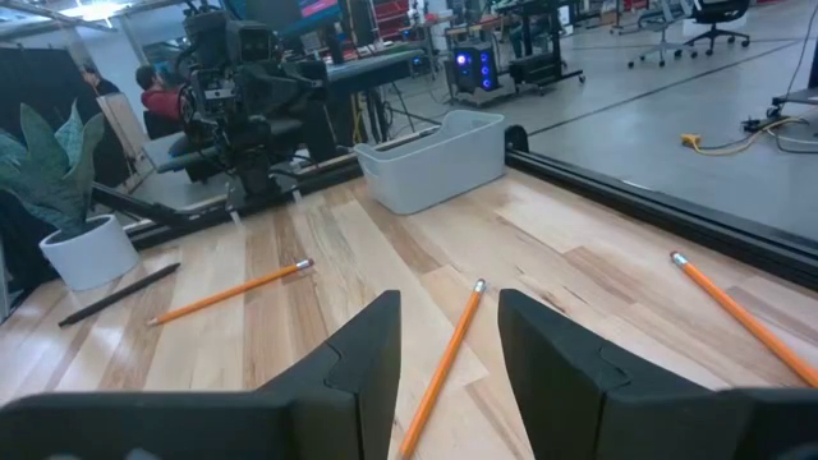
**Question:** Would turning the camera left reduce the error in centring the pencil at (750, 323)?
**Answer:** no

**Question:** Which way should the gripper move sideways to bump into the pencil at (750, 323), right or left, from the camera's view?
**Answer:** right

